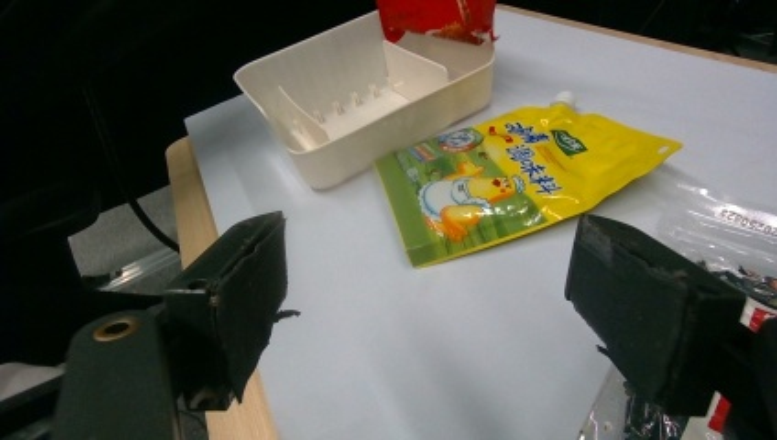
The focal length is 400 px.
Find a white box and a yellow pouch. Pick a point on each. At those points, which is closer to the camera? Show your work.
White box: at (354, 96), depth ≈ 46.2 cm
Yellow pouch: at (514, 173), depth ≈ 30.4 cm
Comparison: 30.4 < 46.2
Answer: yellow pouch
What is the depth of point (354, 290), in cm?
28.2
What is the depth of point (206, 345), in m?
0.065
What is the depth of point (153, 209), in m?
1.515
